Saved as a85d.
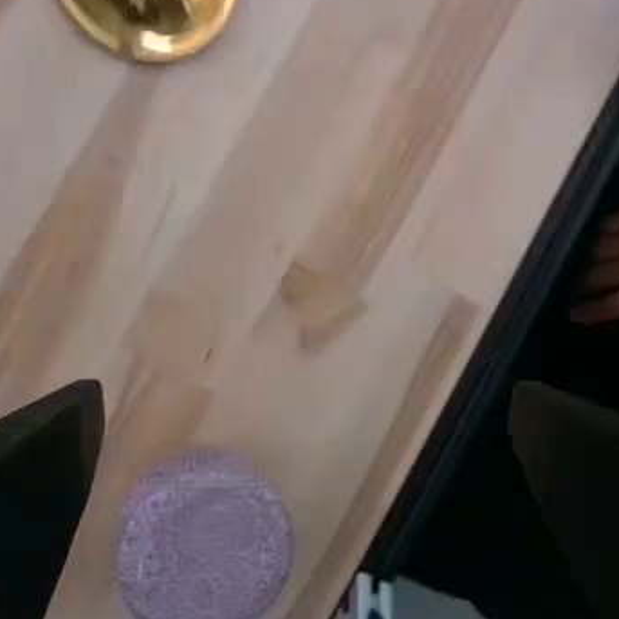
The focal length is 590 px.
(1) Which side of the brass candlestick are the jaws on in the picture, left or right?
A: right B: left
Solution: A
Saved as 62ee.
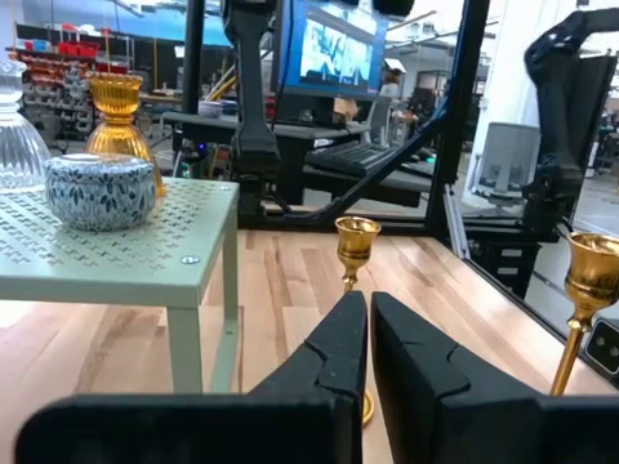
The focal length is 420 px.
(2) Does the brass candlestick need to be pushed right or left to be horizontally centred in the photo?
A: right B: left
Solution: B
